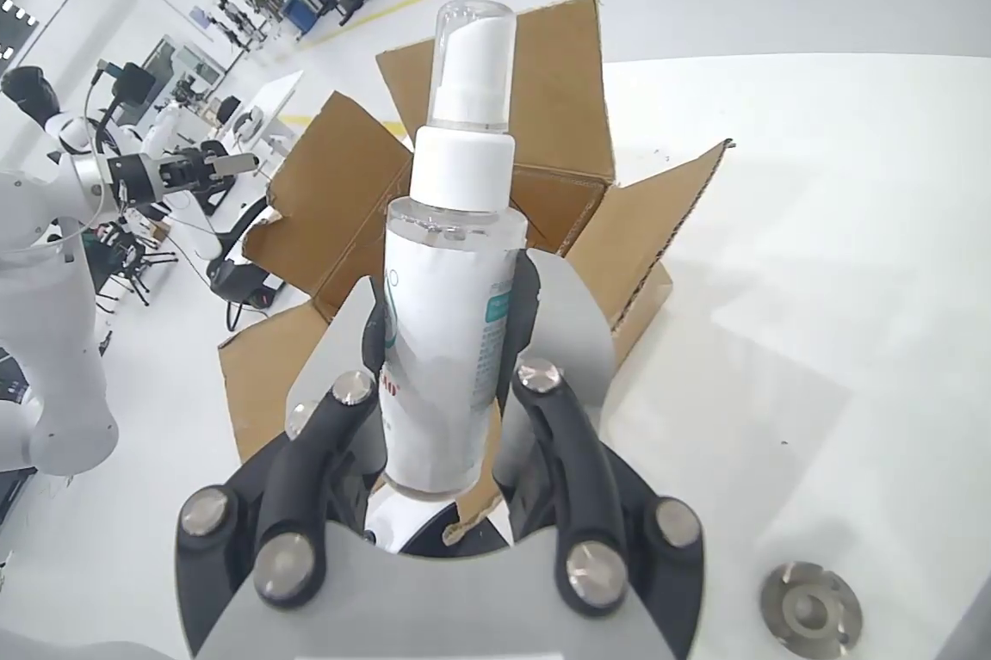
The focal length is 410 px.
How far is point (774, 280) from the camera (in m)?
0.34
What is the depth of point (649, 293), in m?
0.38
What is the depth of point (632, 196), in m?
0.25
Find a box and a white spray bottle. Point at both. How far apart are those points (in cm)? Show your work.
Box: at (333, 188), depth ≈ 50.2 cm
White spray bottle: at (452, 235), depth ≈ 10.5 cm
Difference across the image ≈ 18.1 cm
Depth difference = 50.2 − 10.5 = 39.7 cm
Total distance = √(difference across the image² + depth difference²) = √(18.1² + 39.7²) = 43.6 cm
